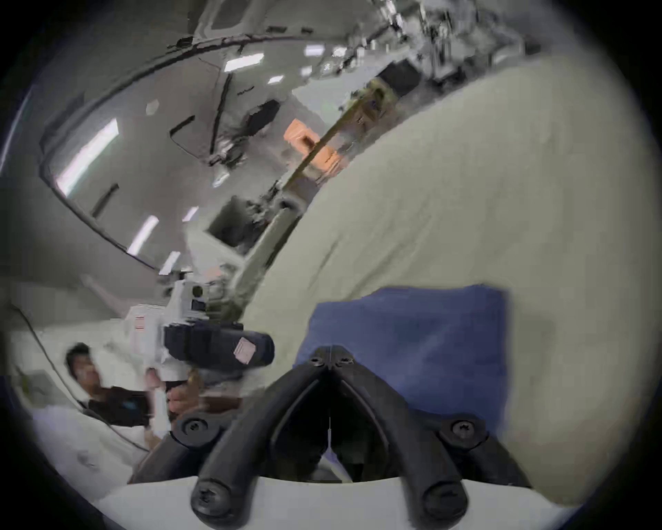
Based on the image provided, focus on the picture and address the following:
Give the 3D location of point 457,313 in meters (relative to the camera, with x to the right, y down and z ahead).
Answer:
(0.104, 0.040, 0.138)

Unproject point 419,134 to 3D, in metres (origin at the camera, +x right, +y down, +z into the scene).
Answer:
(0.252, -0.374, 0.445)

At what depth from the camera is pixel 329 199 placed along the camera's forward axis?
0.903 metres

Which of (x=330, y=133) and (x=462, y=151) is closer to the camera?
(x=462, y=151)

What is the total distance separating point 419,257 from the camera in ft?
0.701

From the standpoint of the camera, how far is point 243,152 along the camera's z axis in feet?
20.519

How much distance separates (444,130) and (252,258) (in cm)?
181.2

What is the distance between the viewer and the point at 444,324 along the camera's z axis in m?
0.143

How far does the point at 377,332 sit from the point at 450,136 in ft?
1.325

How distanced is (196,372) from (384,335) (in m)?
0.234

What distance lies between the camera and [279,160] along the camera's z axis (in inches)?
275.72

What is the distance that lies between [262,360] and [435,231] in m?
0.231

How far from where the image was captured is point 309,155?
202.3cm

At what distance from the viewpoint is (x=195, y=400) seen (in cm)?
17.2

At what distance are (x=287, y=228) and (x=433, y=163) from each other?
1.905 metres

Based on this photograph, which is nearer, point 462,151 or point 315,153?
point 462,151

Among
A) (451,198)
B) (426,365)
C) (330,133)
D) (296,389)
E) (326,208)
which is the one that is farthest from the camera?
(330,133)

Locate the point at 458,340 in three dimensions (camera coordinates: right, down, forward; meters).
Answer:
(0.099, 0.058, 0.124)

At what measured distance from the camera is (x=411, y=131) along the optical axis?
51.8 centimetres

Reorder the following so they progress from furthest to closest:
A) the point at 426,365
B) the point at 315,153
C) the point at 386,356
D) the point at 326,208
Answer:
1. the point at 315,153
2. the point at 326,208
3. the point at 386,356
4. the point at 426,365

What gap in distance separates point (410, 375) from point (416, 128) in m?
0.682

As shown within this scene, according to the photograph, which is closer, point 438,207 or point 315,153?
point 438,207

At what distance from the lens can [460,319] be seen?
133mm
